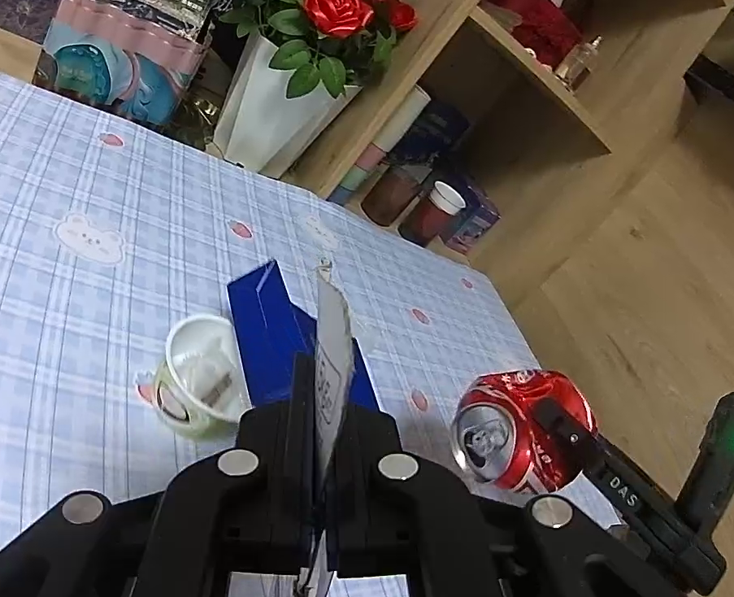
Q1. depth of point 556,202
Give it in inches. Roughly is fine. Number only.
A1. 35

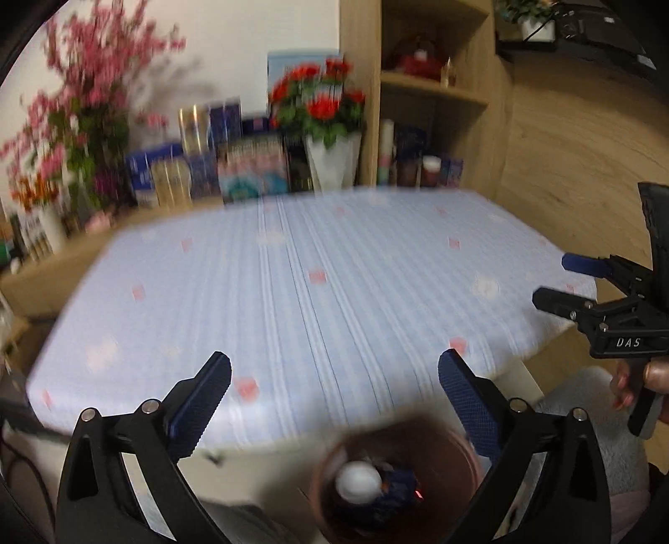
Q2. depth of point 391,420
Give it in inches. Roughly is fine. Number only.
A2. 9

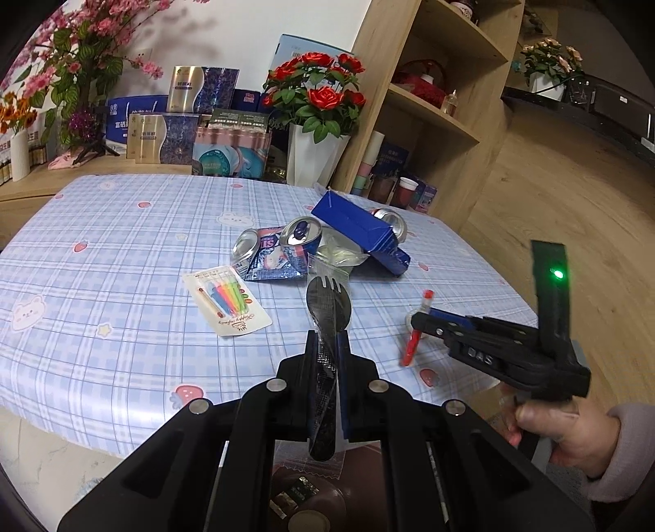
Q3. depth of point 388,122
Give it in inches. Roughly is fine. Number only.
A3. 35

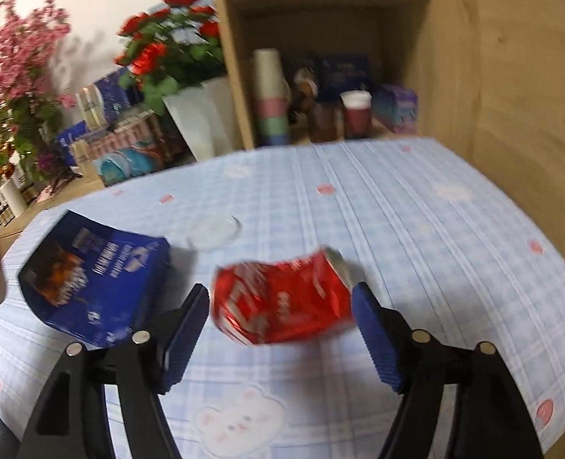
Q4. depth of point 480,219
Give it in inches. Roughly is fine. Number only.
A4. 10

